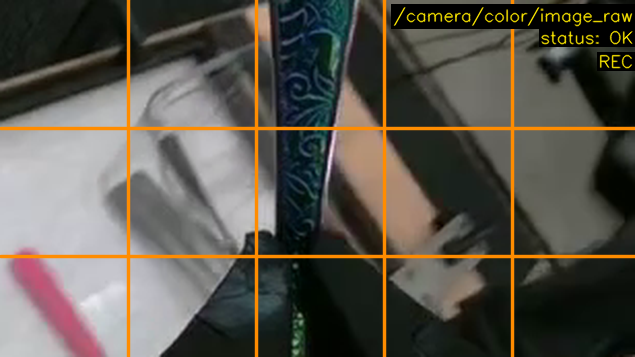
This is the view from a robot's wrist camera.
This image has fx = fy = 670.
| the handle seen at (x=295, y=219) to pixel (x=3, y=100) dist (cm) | 45.5 |
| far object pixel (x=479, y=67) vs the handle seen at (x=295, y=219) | pixel (x=479, y=67) |
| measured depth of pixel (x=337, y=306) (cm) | 7.9 |
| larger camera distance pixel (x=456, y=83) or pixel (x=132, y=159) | pixel (x=456, y=83) |
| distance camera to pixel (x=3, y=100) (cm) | 48.2 |
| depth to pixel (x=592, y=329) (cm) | 21.2 |
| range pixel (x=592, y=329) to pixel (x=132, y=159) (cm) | 40.5 |
